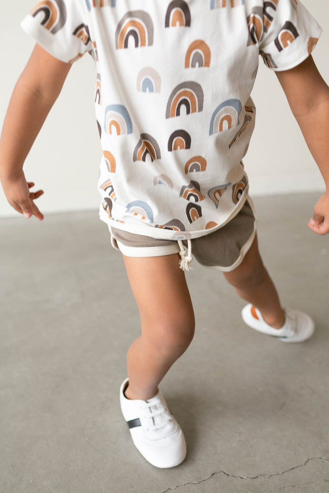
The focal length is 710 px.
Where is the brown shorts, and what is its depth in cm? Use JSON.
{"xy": [202, 247], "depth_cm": 105.3}
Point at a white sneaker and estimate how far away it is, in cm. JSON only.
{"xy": [153, 430], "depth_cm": 110.9}
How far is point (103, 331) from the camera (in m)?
1.373
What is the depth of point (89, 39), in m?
0.902
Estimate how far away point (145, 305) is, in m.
1.032
